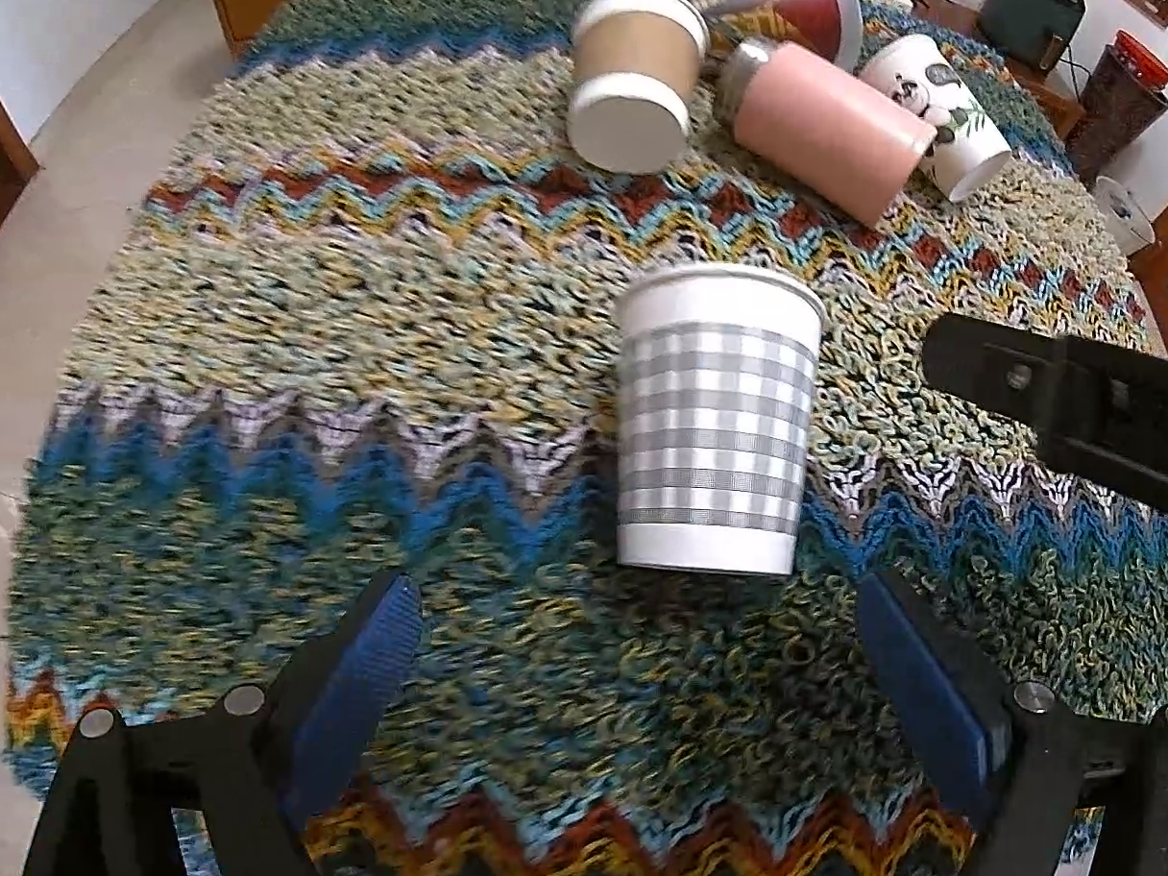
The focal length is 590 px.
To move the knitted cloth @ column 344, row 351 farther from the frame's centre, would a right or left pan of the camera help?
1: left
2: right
2: right
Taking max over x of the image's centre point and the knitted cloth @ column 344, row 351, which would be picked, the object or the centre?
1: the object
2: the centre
2: the centre
